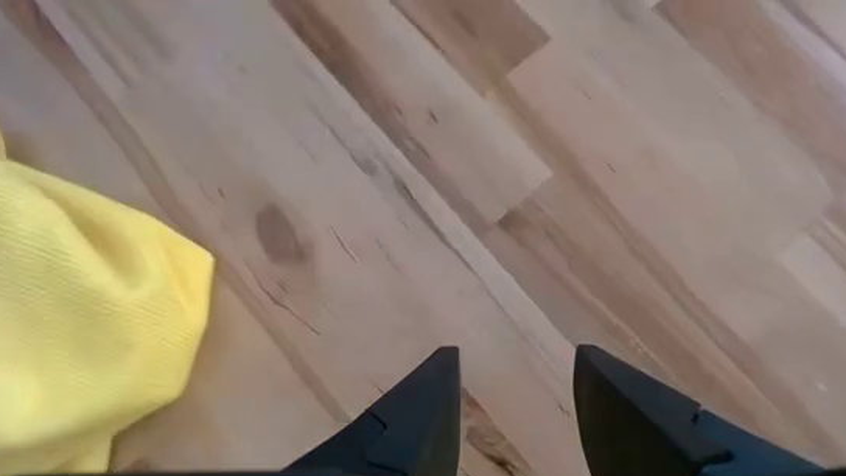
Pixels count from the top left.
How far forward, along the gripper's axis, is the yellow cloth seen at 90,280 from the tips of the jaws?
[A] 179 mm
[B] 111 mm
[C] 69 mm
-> [C]
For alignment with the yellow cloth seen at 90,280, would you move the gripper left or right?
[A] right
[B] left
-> [B]
